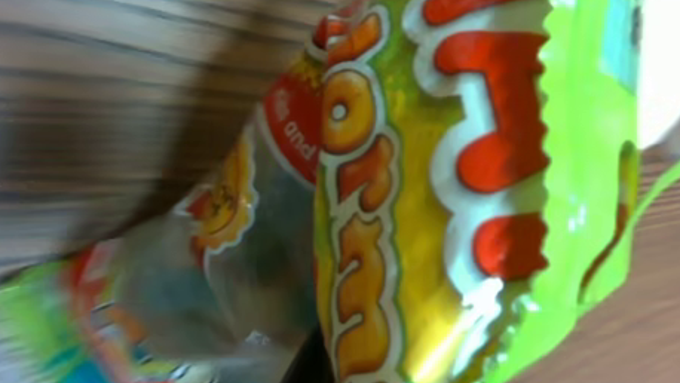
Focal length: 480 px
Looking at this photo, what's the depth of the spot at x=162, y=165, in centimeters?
13.2

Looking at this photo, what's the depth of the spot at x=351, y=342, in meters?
0.063

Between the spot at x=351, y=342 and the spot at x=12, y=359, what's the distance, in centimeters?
10.7

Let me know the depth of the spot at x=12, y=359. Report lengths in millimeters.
124

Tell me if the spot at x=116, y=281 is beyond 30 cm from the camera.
Nope

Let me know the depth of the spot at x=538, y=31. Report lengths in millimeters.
59

